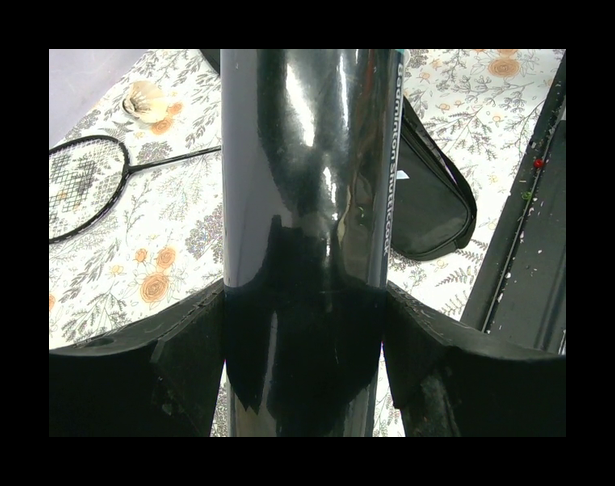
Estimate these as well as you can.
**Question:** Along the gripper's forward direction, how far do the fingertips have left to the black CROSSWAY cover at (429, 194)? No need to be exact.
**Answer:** Approximately 194mm

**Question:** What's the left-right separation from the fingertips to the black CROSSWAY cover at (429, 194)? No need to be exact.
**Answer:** Right 137mm

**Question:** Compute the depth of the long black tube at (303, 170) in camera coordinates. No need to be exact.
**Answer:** Approximately 93mm

